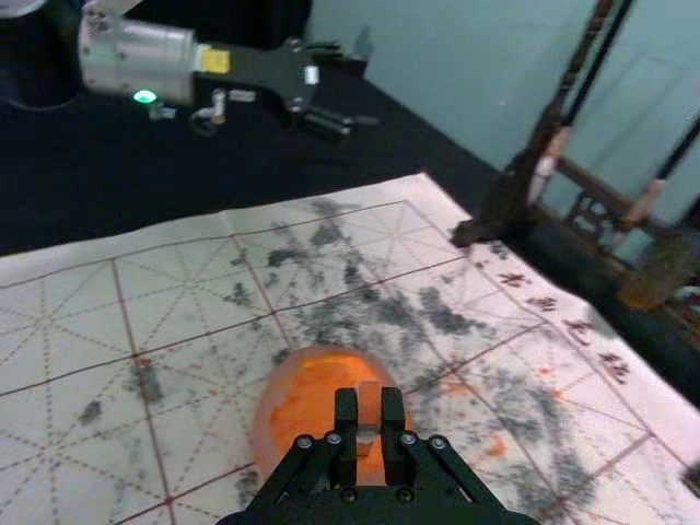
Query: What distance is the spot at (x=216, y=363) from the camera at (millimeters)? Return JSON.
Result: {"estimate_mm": 291}
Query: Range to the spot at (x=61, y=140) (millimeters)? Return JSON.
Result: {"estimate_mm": 466}
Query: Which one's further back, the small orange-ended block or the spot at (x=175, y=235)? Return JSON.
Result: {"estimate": "spot at (x=175, y=235)"}
